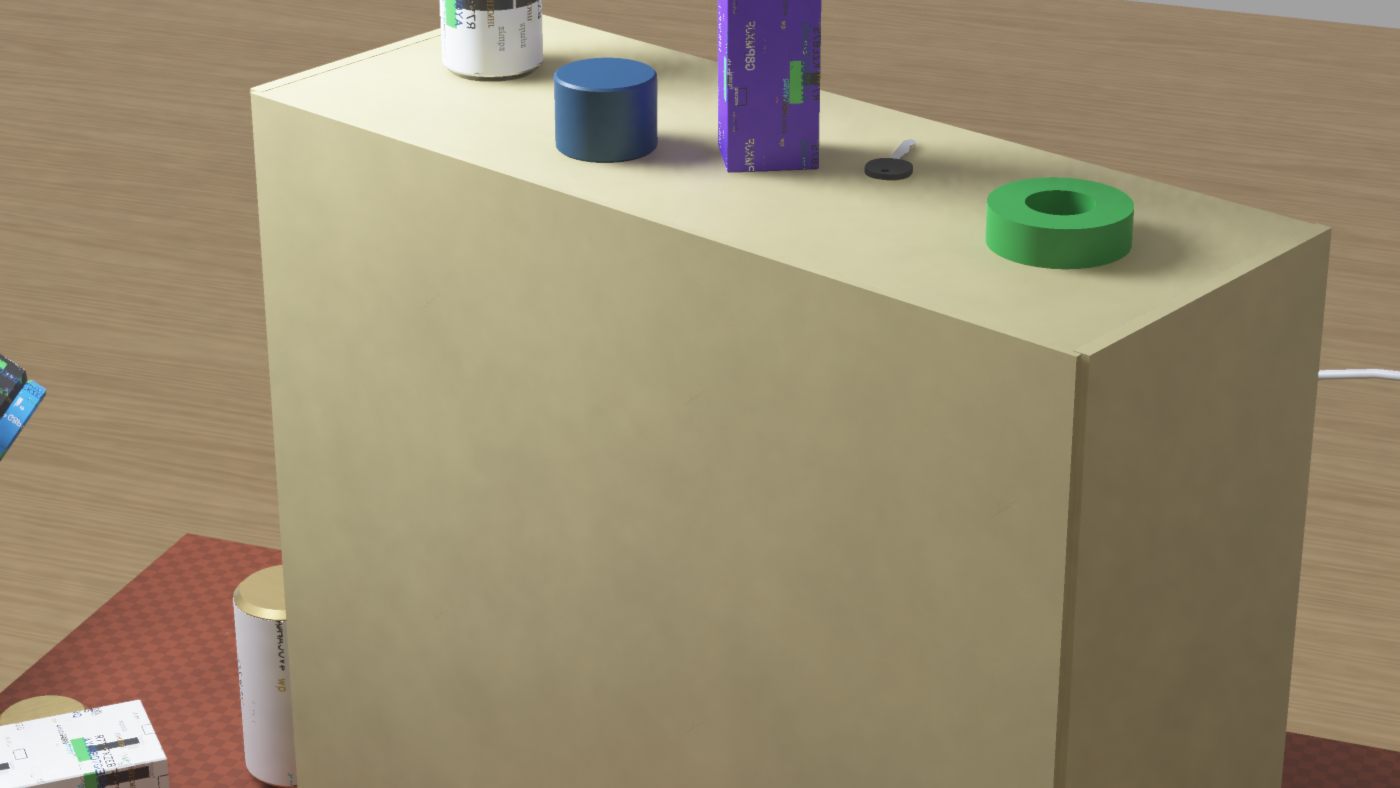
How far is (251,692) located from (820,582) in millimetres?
513

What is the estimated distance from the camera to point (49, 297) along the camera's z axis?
15.479 ft

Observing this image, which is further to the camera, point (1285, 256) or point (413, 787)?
point (413, 787)

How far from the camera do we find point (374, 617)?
1.62m

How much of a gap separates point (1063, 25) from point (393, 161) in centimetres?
464.0

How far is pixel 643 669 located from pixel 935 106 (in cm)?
414.7

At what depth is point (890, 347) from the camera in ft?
4.28

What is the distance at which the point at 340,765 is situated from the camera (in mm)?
1685

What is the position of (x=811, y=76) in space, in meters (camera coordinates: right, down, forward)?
(0.053, -0.151, 1.421)

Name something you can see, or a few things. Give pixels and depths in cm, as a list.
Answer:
- cylinder [606, 110]: 143.8 cm

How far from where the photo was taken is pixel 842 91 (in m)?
5.63

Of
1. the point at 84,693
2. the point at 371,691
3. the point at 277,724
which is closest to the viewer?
the point at 371,691

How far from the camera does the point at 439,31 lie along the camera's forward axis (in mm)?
1641

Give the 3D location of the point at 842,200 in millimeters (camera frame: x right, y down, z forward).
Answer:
(67, -91, 1403)

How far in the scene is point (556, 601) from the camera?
4.961 ft

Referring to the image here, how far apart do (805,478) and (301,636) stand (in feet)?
1.38

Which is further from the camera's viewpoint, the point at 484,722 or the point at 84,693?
the point at 84,693

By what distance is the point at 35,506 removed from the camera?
13.277ft
